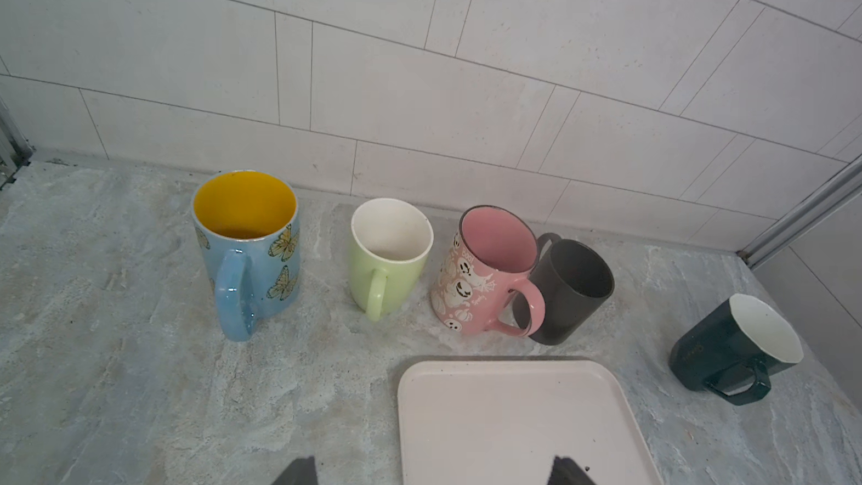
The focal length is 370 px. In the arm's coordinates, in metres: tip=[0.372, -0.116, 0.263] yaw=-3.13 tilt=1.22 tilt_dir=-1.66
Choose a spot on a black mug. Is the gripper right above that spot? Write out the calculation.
Black mug: pixel (568, 291)
Spot straight below the gripper: below the picture
Gap right in the picture ≈ 0.198 m
Gap up in the picture ≈ 0.217 m
Picture right, in the arm's axes = (cos(yaw), sin(yaw)) = (cos(-3.13), sin(-3.13)) = (-1.000, -0.012)
Picture up, in the arm's axes = (-sin(yaw), cos(yaw)) = (0.012, -1.000)
Move = gap right · picture right + gap up · picture up = 0.198 · (-1.000, -0.012) + 0.217 · (0.012, -1.000) = (-0.195, -0.219) m
Target = tip + move = (0.372, -0.116) + (-0.195, -0.219) = (0.177, -0.335) m
Length of the move = √((-0.195)² + (-0.219)²) = 0.293 m
Lined up (within 0.02 m)? 0.293 ≥ 0.02, so no
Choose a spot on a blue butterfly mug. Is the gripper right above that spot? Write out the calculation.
Blue butterfly mug: pixel (245, 250)
Spot straight below the gripper: below the picture
Gap right in the picture ≈ -0.114 m
Gap up in the picture ≈ 0.186 m
Picture right, in the arm's axes = (cos(yaw), sin(yaw)) = (cos(-3.13), sin(-3.13)) = (-1.000, -0.012)
Picture up, in the arm's axes = (-sin(yaw), cos(yaw)) = (0.012, -1.000)
Move = gap right · picture right + gap up · picture up = -0.114 · (-1.000, -0.012) + 0.186 · (0.012, -1.000) = (0.116, -0.185) m
Target = tip + move = (0.372, -0.116) + (0.116, -0.185) = (0.488, -0.301) m
Length of the move = √(0.116² + (-0.185)²) = 0.218 m
Lined up (within 0.02 m)? 0.218 ≥ 0.02, so no
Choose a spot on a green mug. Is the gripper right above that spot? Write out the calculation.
Green mug: pixel (387, 261)
Spot straight below the gripper: below the picture
Gap right in the picture ≈ 0.002 m
Gap up in the picture ≈ 0.203 m
Picture right, in the arm's axes = (cos(yaw), sin(yaw)) = (cos(-3.13), sin(-3.13)) = (-1.000, -0.012)
Picture up, in the arm's axes = (-sin(yaw), cos(yaw)) = (0.012, -1.000)
Move = gap right · picture right + gap up · picture up = 0.002 · (-1.000, -0.012) + 0.203 · (0.012, -1.000) = (0.000, -0.203) m
Target = tip + move = (0.372, -0.116) + (0.000, -0.203) = (0.372, -0.319) m
Length of the move = √(0.000² + (-0.203)²) = 0.203 m
Lined up (within 0.02 m)? 0.203 ≥ 0.02, so no
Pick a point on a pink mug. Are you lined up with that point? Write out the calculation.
Pink mug: pixel (483, 275)
Spot straight below the gripper: below the picture
Gap right in the picture ≈ 0.096 m
Gap up in the picture ≈ 0.208 m
Picture right, in the arm's axes = (cos(yaw), sin(yaw)) = (cos(-3.13), sin(-3.13)) = (-1.000, -0.012)
Picture up, in the arm's axes = (-sin(yaw), cos(yaw)) = (0.012, -1.000)
Move = gap right · picture right + gap up · picture up = 0.096 · (-1.000, -0.012) + 0.208 · (0.012, -1.000) = (-0.094, -0.209) m
Target = tip + move = (0.372, -0.116) + (-0.094, -0.209) = (0.278, -0.325) m
Length of the move = √((-0.094)² + (-0.209)²) = 0.229 m
Lined up (within 0.02 m)? 0.229 ≥ 0.02, so no
